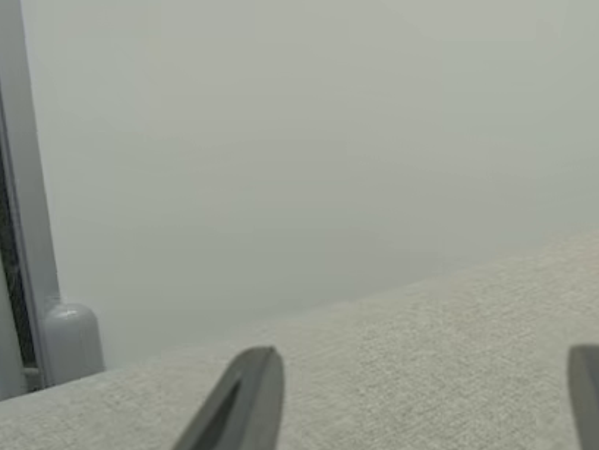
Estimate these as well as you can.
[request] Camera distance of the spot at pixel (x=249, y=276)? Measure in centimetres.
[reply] Roughly 68.1 centimetres.
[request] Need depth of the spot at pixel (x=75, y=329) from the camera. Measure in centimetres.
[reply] Depth: 60.7 centimetres.
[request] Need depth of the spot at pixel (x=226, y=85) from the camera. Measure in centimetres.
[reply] Depth: 60.7 centimetres.
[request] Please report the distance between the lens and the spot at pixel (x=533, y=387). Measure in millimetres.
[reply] Approximately 273 millimetres.
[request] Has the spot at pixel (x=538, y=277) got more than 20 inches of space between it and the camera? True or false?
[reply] false
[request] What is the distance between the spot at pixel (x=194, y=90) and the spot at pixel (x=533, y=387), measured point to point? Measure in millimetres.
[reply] I get 400 millimetres.
